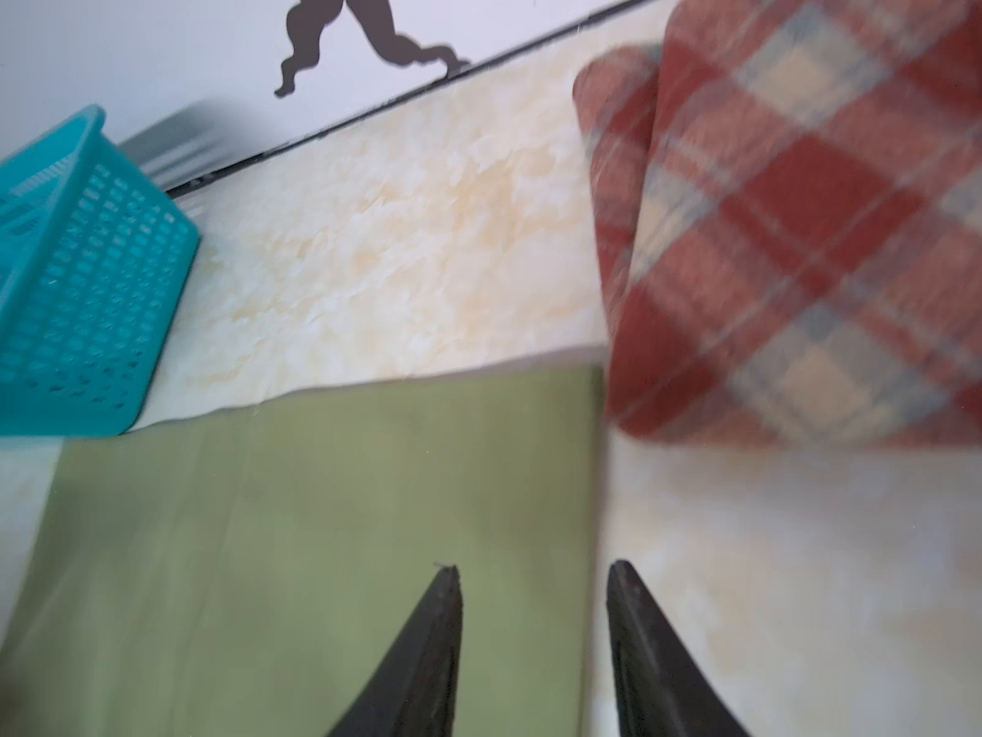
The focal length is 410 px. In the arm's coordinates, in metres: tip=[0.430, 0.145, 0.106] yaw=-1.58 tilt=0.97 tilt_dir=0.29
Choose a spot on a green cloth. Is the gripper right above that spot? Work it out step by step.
Green cloth: at (244, 538)
Spot straight below the gripper: (616, 572)
Gap right in the picture ≈ -0.231 m
Gap up in the picture ≈ 0.017 m
Picture right, in the arm's axes = (cos(yaw), sin(yaw)) = (cos(-1.58), sin(-1.58)) = (-0.009, -1.000)
Picture up, in the arm's axes = (-sin(yaw), cos(yaw)) = (1.000, -0.009)
Move = gap right * picture right + gap up * picture up = -0.231 * (-0.009, -1.000) + 0.017 * (1.000, -0.009) = (0.019, 0.231) m
Goal = tip + move = (0.430, 0.145) + (0.019, 0.231) = (0.449, 0.376) m
Distance to move = sqrt(0.019^2 + 0.231^2) = 0.232 m
Lined up (within 0.02 m)? 0.232 >= 0.02, so no
